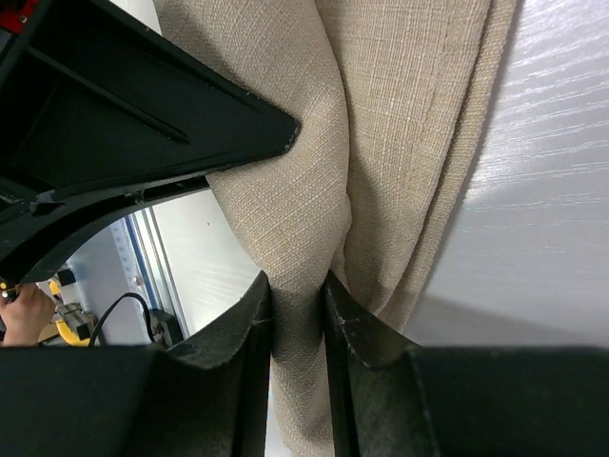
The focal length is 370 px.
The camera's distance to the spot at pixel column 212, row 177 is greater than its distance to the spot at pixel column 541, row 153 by 0.046 m.
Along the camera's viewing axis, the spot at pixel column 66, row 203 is 0.111 m out.
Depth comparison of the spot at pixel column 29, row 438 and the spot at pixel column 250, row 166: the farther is the spot at pixel column 250, row 166.
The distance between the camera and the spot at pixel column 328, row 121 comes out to 0.120 m.
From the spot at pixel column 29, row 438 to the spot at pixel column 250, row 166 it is 0.105 m.
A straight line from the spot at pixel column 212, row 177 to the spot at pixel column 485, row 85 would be 0.090 m long.
